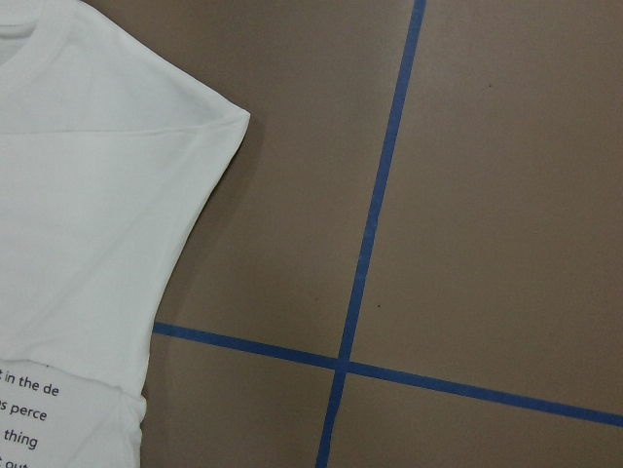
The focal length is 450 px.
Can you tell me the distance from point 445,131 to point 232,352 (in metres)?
0.266

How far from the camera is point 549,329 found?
390mm

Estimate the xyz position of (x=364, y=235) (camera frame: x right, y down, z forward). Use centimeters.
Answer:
(4.5, 0.2, 39.0)

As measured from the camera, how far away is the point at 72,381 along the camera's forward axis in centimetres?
37.6

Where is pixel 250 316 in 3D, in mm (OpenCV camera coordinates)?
(-54, 72, 389)

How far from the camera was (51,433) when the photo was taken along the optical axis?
0.375m

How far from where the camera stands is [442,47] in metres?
0.393

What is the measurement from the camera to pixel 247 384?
0.387m

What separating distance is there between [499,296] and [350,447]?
0.182 meters

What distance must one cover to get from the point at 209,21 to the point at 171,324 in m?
0.265

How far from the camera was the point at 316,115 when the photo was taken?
39.1 cm

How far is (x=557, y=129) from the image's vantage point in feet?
1.286

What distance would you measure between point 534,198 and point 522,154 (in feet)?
0.130

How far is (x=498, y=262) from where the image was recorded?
15.36 inches

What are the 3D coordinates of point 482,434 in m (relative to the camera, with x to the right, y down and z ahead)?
(0.146, 0.174, 0.388)

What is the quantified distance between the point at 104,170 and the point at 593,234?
427 mm

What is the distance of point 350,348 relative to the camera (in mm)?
388

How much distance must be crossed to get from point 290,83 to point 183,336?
0.238 metres
